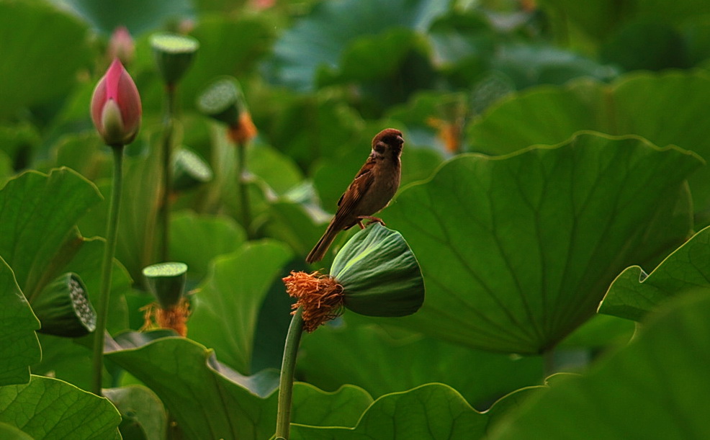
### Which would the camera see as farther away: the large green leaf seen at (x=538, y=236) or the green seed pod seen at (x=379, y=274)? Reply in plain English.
The large green leaf.

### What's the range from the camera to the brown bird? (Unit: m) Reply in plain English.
Maybe 1.15 m.

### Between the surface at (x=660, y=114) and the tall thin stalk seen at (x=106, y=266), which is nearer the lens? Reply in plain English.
the tall thin stalk seen at (x=106, y=266)

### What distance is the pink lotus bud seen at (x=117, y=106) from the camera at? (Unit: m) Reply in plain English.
Estimated at 1.29 m.

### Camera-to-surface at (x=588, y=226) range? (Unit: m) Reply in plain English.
Estimated at 1.38 m.

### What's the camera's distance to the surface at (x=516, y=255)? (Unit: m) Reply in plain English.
About 1.38 m from the camera.

